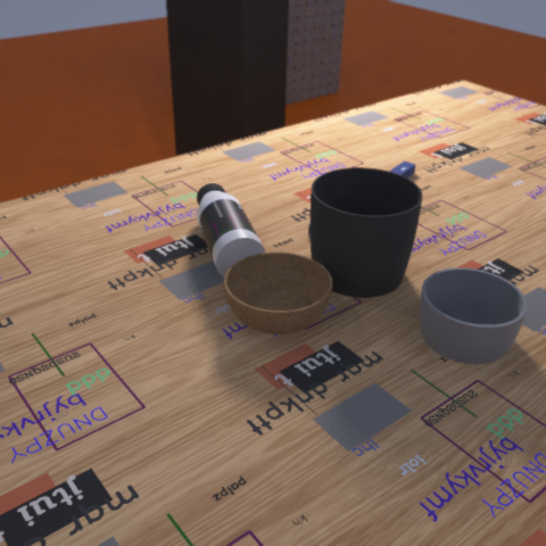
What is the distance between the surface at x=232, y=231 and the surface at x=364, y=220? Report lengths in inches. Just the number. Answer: 5
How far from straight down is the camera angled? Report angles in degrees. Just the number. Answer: 57
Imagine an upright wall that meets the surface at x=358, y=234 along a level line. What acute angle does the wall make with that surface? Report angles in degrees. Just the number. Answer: 1
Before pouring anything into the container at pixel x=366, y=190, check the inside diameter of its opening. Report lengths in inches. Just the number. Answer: 3
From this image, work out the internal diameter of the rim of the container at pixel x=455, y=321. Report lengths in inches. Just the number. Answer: 3
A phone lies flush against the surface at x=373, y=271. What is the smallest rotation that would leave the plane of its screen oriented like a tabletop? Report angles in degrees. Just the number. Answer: 85
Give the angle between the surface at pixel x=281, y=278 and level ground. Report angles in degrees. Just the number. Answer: 58
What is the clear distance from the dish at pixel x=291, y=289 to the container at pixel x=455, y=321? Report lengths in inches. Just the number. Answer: 3
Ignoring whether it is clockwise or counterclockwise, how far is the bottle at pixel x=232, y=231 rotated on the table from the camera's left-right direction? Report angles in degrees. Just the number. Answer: 74
